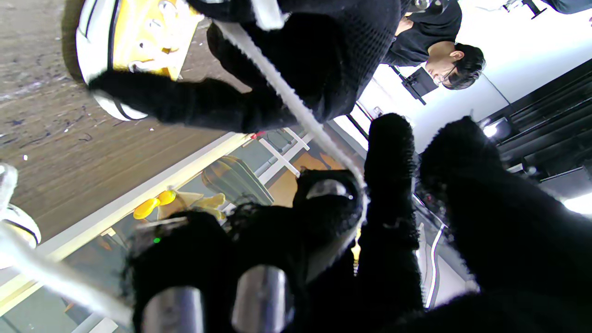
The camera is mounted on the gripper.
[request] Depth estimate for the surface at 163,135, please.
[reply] Around 414 mm
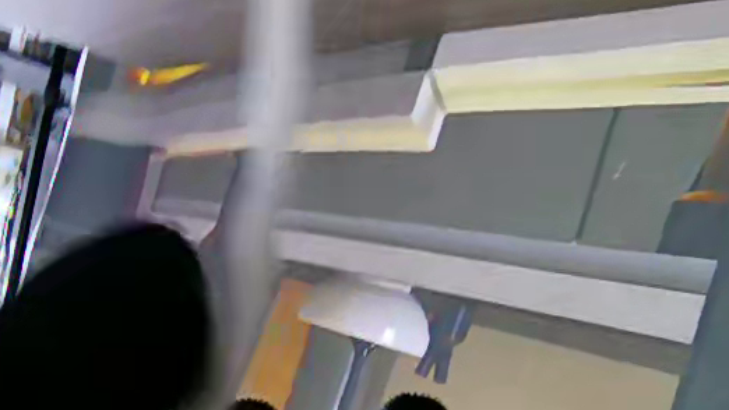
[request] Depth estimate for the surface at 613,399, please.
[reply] Around 406 mm
